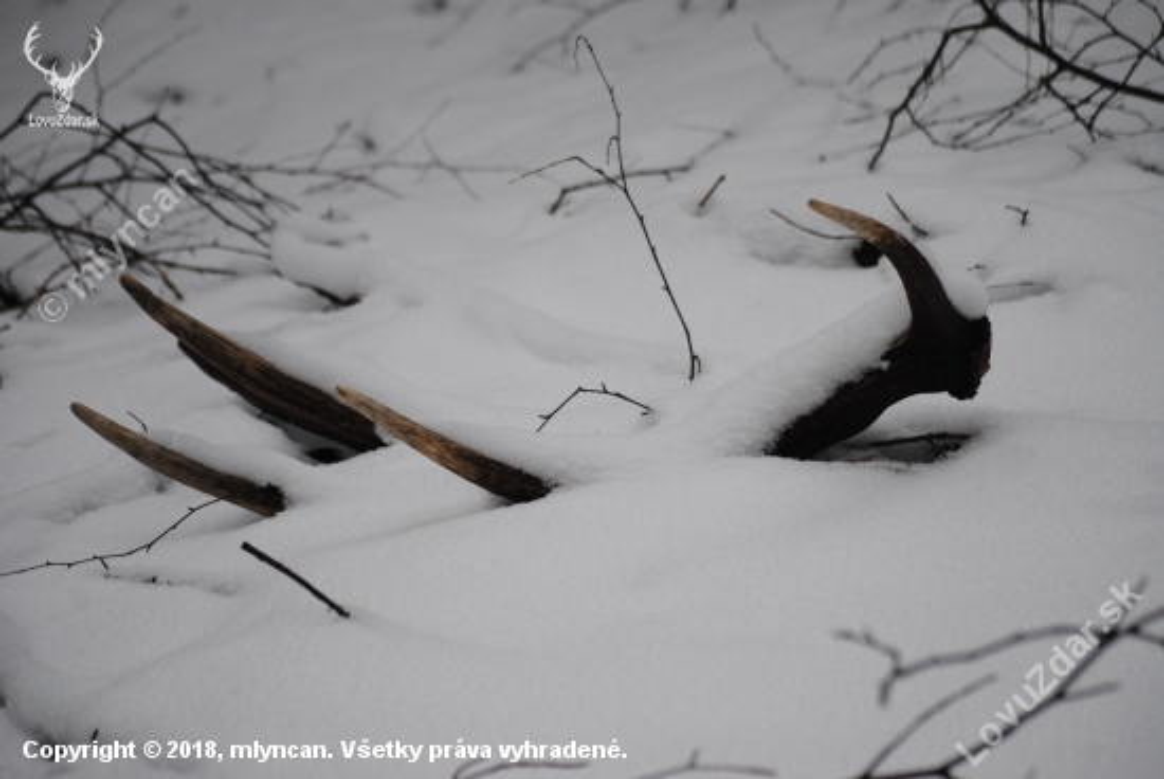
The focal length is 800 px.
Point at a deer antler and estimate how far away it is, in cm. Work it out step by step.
Position in the image: (805, 437)
Edges: (87, 411), (989, 354)
Span in the image = sqrt((989 - 87)^2 + (411 - 354)^2) = 904 px
Physical span: about 67.0 cm
Depth = focal length * physical span / span in the image = 800 * 67.0 / 904 = 59.3 cm
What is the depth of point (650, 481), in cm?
57.9
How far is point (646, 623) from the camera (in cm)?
49.1
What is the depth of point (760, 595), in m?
0.493
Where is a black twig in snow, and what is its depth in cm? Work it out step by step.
Position in the image: (595, 392)
Edges: (538, 415), (650, 407)
Span in the image = sqrt((650 - 538)^2 + (415 - 407)^2) = 112 px
Physical span: about 9.7 cm
Depth = focal length * physical span / span in the image = 800 * 9.7 / 112 = 69.3 cm
